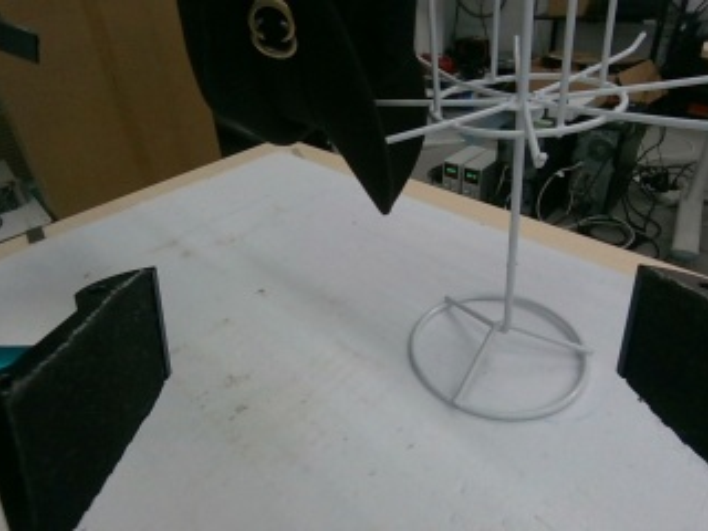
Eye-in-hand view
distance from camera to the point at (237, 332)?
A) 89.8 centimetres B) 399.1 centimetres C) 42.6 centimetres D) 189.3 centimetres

C

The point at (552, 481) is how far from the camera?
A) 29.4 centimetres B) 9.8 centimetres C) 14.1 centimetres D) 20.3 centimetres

A

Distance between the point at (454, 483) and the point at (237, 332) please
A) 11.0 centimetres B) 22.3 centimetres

B

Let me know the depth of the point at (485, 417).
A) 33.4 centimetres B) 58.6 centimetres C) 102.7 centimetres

A

